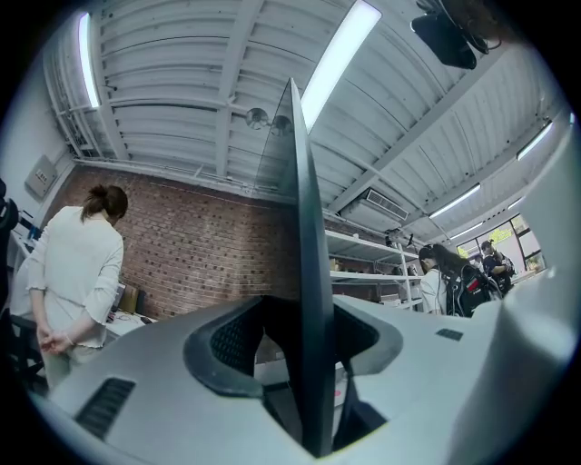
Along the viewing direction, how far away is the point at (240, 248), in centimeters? ~160.3 cm
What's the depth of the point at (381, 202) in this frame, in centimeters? ~196.3 cm
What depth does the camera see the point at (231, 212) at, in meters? ~1.747 m
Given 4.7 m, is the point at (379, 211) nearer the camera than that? yes
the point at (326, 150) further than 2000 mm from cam no
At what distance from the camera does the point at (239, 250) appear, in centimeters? ~159.0 cm
